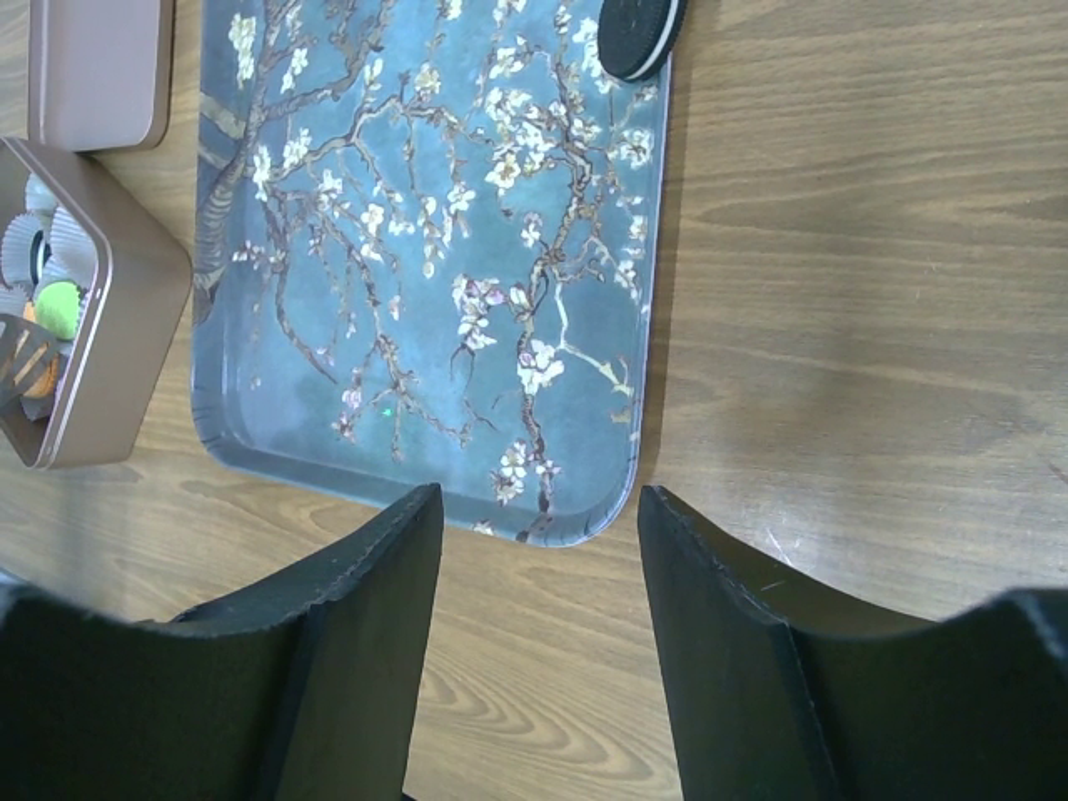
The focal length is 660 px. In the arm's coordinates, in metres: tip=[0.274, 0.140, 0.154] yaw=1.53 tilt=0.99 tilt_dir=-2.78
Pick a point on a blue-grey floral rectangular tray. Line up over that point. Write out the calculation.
Blue-grey floral rectangular tray: pixel (428, 187)
Going straight down, the gripper lands at: (713, 441)
Gap right in the image ~ -0.141 m
Gap up in the image ~ 0.125 m
Image right, in the arm's axes = (cos(yaw), sin(yaw)) = (cos(1.53), sin(1.53)) = (0.041, 0.999)
Image up, in the arm's axes = (-sin(yaw), cos(yaw)) = (-0.999, 0.041)
Move = gap right * image right + gap up * image up = -0.141 * (0.041, 0.999) + 0.125 * (-0.999, 0.041) = (-0.131, -0.136) m
Target = tip + move = (0.274, 0.140) + (-0.131, -0.136) = (0.143, 0.004) m
Length of the move = sqrt((-0.131)**2 + (-0.136)**2) = 0.189 m
Lined up already (within 0.02 m)? 0.189 >= 0.02, so no
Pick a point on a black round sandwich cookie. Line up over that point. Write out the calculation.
Black round sandwich cookie: pixel (636, 29)
Going straight down, the gripper lands at: (713, 441)
Gap right in the image ~ -0.020 m
Gap up in the image ~ 0.160 m
Image right, in the arm's axes = (cos(yaw), sin(yaw)) = (cos(1.53), sin(1.53)) = (0.041, 0.999)
Image up, in the arm's axes = (-sin(yaw), cos(yaw)) = (-0.999, 0.041)
Move = gap right * image right + gap up * image up = -0.020 * (0.041, 0.999) + 0.160 * (-0.999, 0.041) = (-0.161, -0.013) m
Target = tip + move = (0.274, 0.140) + (-0.161, -0.013) = (0.113, 0.127) m
Length of the move = sqrt((-0.161)**2 + (-0.013)**2) = 0.162 m
Lined up already (within 0.02 m)? 0.162 >= 0.02, so no
